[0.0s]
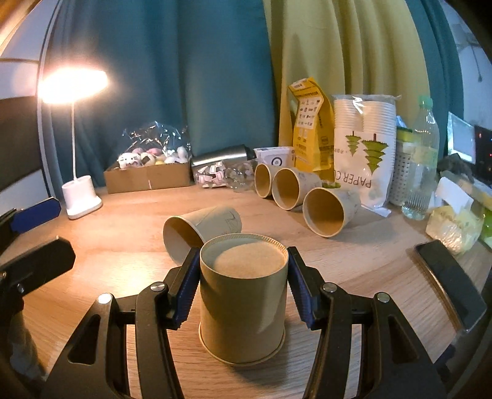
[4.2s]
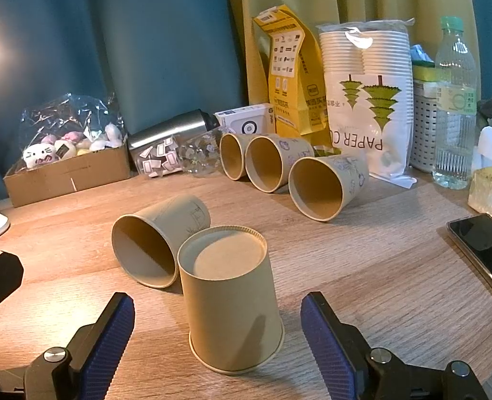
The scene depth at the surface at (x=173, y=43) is 49.5 centimetres.
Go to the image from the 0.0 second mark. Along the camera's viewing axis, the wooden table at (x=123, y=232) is 27.9 centimetres out.
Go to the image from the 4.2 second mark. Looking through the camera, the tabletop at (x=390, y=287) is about 21.9 centimetres away.
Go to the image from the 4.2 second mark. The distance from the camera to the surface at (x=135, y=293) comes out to 24.5 centimetres.
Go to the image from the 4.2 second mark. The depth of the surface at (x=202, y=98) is 56.7 centimetres.
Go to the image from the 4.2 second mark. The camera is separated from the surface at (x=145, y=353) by 18.5 centimetres.
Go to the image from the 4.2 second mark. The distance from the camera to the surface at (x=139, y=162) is 48.5 centimetres.
